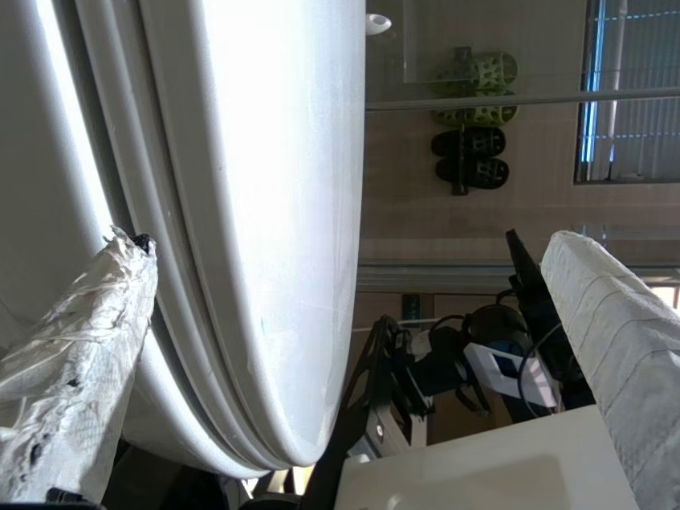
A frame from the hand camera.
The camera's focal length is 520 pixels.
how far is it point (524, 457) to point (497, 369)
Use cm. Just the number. 26.2
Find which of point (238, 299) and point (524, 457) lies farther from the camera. point (524, 457)
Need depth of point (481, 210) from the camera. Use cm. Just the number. 163.2
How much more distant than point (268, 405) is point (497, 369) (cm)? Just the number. 46.4
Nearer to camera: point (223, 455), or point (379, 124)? point (223, 455)
